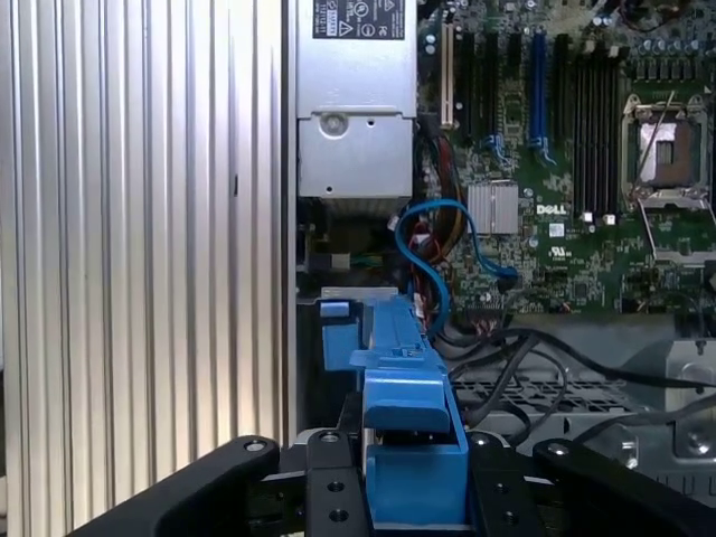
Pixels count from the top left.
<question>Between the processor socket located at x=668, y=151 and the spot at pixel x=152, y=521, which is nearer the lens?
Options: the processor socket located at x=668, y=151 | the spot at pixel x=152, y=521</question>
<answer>the spot at pixel x=152, y=521</answer>
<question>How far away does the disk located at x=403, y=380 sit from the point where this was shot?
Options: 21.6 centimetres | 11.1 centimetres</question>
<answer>11.1 centimetres</answer>
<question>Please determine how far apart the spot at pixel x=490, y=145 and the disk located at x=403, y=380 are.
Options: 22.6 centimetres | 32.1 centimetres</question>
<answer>32.1 centimetres</answer>
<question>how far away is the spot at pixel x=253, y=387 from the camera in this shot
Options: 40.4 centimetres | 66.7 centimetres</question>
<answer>40.4 centimetres</answer>
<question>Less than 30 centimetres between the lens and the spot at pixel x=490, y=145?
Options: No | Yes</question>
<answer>No</answer>
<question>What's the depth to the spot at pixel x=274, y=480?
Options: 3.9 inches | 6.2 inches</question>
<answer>3.9 inches</answer>
